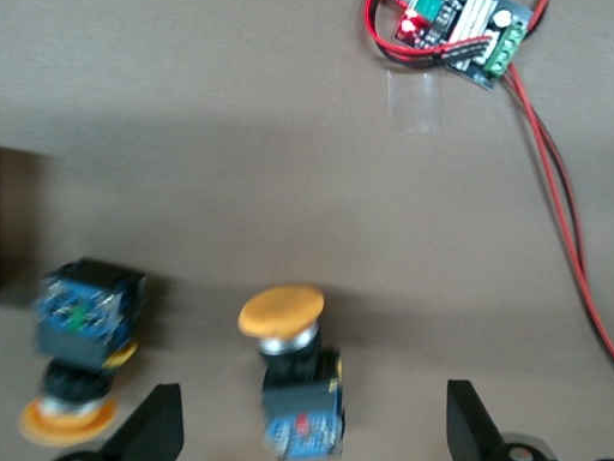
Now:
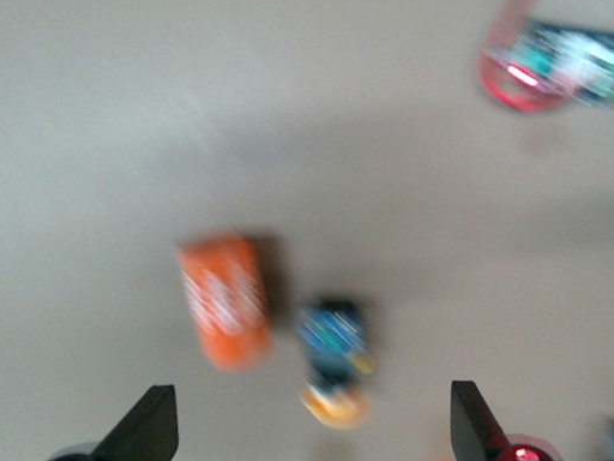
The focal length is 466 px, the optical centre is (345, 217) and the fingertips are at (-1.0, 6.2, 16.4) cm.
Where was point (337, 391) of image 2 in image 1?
[71, 391]
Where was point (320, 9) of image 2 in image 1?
out of view
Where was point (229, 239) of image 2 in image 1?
out of view
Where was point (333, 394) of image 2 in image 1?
[63, 393]
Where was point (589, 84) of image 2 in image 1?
[471, 44]
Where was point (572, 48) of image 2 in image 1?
[464, 0]
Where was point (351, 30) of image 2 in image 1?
out of view
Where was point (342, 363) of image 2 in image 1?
[85, 349]
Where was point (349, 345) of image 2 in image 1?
[101, 321]
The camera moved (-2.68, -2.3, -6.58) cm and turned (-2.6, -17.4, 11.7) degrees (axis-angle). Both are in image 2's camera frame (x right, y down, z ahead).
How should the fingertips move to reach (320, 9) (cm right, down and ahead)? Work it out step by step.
Match in image 1: out of view, so can't triangulate
Depth by eye ≈ 26.4 cm
Right of the camera = (x − centre x) × depth ÷ focal length = (320 − 345) × 26.4 ÷ 466 = -1.4 cm
Down from the camera = (y − centre y) × depth ÷ focal length = (9 − 217) × 26.4 ÷ 466 = -11.8 cm
Offset = (right, down, depth) − fingertips = (-1.4, -11.8, 26.4) − (-1.0, 6.2, 16.4) = (-0.4, -18.0, 10.0) cm
Between the fingers? no
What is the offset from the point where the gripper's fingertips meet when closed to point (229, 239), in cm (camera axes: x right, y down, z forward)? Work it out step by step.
Match in image 1: out of view, so can't triangulate
Depth by eye ≈ 31.5 cm
Right of the camera = (x − centre x) × depth ÷ focal length = (229 − 345) × 31.5 ÷ 466 = -7.8 cm
Down from the camera = (y − centre y) × depth ÷ focal length = (239 − 217) × 31.5 ÷ 466 = 1.5 cm
Offset = (right, down, depth) − fingertips = (-7.8, 1.5, 31.5) − (-1.0, 6.2, 16.4) = (-6.8, -4.7, 15.1) cm
Between the fingers? no
